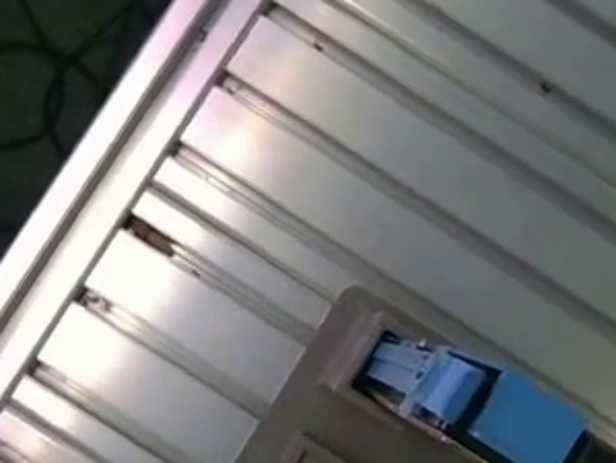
> Is the point at <79, 68> nearer the camera than the point at <48, 198> is? Write 1 for yes and 0 for no.
0
> How far into the scene is the point at <122, 217>, counting from the camera? A rough figure will do. Spell it out.
fifteen inches
> How far is the point at <439, 175> from where the picture was taken? A rough figure will do. Spell it out.
fifteen inches
> How far is the point at <163, 330> from me, looking through this camera? A rough figure will do. Spell it out.
fifteen inches
> Depth estimate for the point at <326, 404>, please. A rough figure will do. Spell it out.
fourteen inches
> How much is the distance from the point at <163, 330> to the point at <122, 217>? A rough figure will do. Spell it out.
two inches
> Quick one: depth of the point at <579, 260>? A rough figure will do. Spell it out.
fifteen inches
